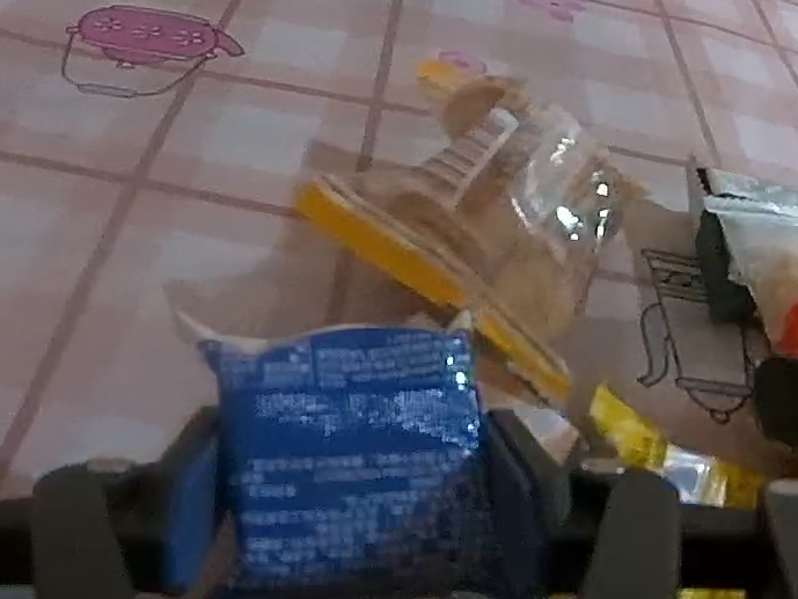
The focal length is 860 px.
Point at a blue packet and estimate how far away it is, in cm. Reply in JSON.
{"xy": [354, 431], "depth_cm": 13.1}
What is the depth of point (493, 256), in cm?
20.0
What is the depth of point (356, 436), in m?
0.131
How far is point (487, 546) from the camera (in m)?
0.125
